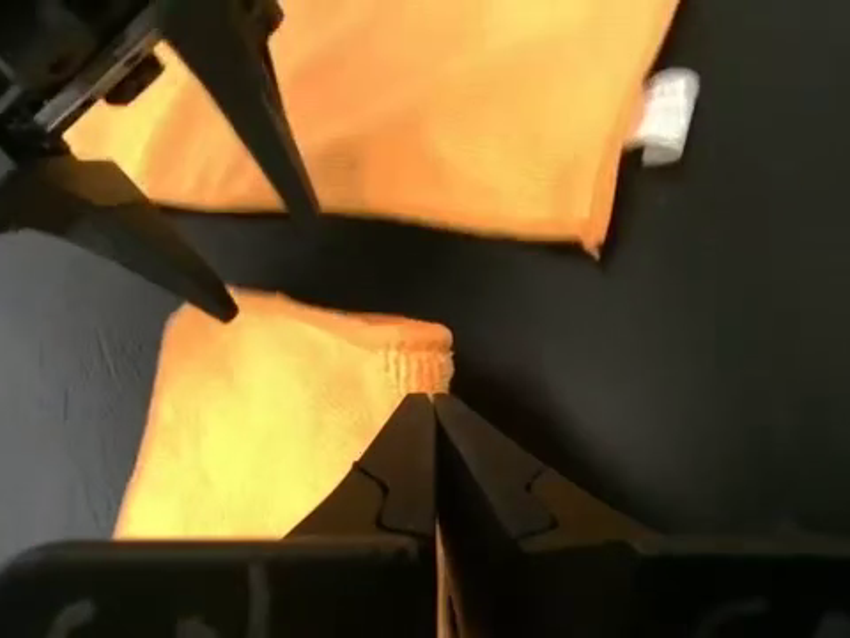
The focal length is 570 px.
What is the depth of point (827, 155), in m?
0.146
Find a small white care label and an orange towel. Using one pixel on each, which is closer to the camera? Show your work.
Small white care label: at (672, 87), depth ≈ 15.9 cm
Orange towel: at (464, 100), depth ≈ 19.0 cm
Compare the depths: 15.9 < 19.0
Closer to the camera: small white care label
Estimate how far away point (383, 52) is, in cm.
21.6
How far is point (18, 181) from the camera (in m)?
0.164
